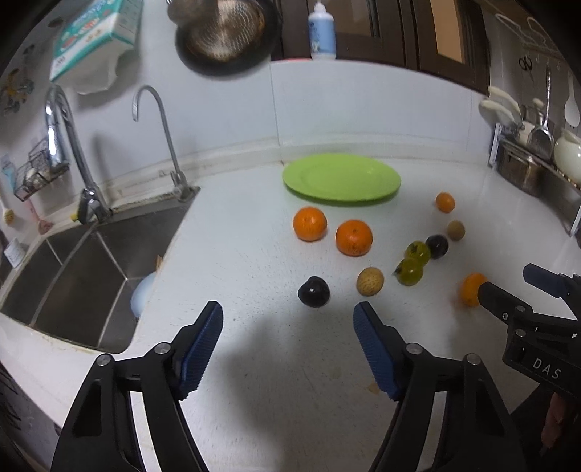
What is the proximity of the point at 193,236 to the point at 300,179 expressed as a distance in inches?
8.16

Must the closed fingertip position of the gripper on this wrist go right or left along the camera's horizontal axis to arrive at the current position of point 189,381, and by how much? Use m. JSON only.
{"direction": "left", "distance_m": 0.036}

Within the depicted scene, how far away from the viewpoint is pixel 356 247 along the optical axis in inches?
8.95

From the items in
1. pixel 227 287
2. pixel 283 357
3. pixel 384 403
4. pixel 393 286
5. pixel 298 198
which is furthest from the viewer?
pixel 298 198

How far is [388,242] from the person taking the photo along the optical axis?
256mm

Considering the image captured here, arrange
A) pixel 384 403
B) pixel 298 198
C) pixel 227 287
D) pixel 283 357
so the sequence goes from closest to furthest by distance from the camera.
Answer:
pixel 384 403
pixel 283 357
pixel 227 287
pixel 298 198

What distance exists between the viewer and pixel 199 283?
9.18 inches

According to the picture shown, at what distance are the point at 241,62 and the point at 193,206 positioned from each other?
0.312 metres

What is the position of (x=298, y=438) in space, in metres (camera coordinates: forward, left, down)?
(0.111, -0.007, 0.132)

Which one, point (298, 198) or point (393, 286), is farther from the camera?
point (298, 198)

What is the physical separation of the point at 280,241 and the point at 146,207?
37.6cm

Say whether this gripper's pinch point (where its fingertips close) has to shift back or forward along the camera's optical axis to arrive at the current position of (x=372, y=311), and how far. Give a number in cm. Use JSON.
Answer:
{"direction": "back", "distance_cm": 3.1}

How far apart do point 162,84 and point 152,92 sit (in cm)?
12.9

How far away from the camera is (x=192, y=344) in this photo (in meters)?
0.076

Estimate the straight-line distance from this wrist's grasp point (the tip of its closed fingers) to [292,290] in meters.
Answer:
0.086

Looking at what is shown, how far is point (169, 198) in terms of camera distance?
1.495 ft

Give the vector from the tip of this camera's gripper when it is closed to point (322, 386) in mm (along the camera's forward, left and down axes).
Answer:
(11, -26, 69)

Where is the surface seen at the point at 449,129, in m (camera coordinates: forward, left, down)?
(0.448, -0.460, -0.335)

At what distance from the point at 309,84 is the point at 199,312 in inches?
18.85

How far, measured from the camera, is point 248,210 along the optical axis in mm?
344

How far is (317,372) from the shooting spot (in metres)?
0.151

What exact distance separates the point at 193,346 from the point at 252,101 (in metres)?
0.492

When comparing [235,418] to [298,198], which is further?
[298,198]

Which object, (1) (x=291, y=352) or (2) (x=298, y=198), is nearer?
(1) (x=291, y=352)

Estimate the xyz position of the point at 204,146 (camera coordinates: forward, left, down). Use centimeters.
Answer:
(46.7, 19.7, -23.7)

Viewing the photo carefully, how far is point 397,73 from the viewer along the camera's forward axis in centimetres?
36.4

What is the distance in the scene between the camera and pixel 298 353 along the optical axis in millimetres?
165
